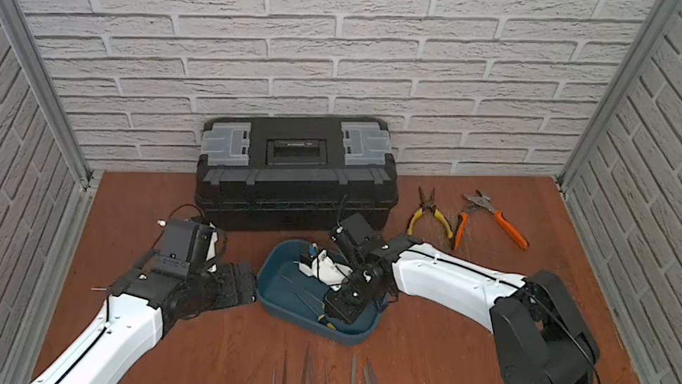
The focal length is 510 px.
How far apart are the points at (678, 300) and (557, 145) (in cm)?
44.4
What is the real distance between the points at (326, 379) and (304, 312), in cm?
12.4
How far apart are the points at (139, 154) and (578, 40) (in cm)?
98.1
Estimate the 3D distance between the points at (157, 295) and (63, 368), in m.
0.13
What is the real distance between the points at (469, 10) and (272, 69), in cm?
39.5
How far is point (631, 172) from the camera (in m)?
1.04
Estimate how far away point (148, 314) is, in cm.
56.2
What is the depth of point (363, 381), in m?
0.91
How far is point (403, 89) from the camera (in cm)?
109.0
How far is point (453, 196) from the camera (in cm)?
119.3
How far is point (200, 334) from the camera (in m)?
0.97
